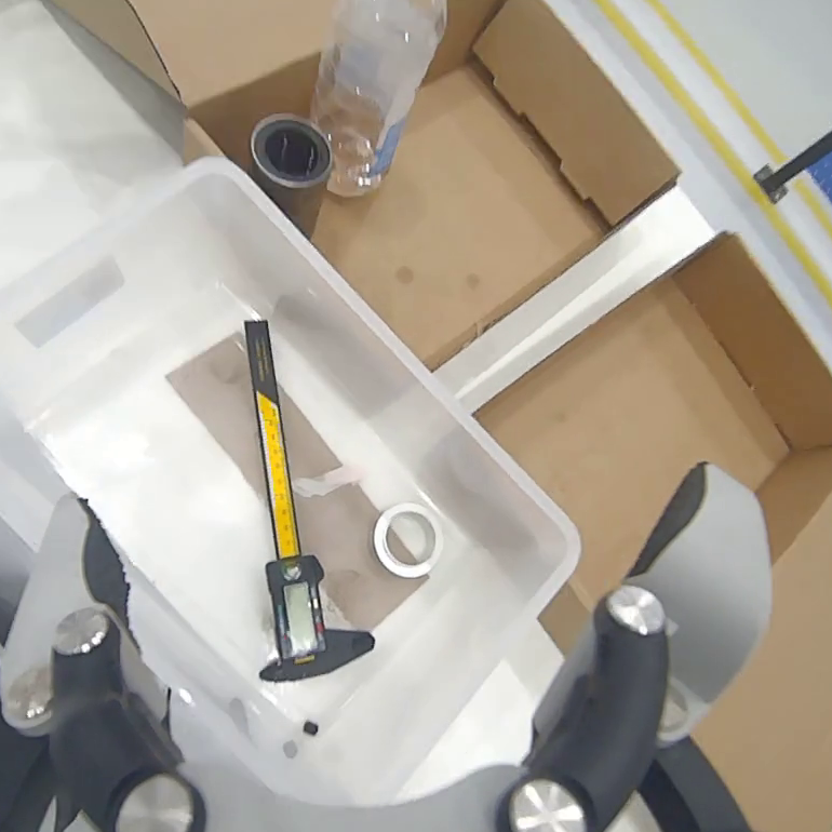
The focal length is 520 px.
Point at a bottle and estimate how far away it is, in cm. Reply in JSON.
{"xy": [392, 3], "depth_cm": 26.2}
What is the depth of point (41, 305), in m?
0.247
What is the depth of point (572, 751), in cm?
6.6
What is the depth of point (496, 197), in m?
0.432
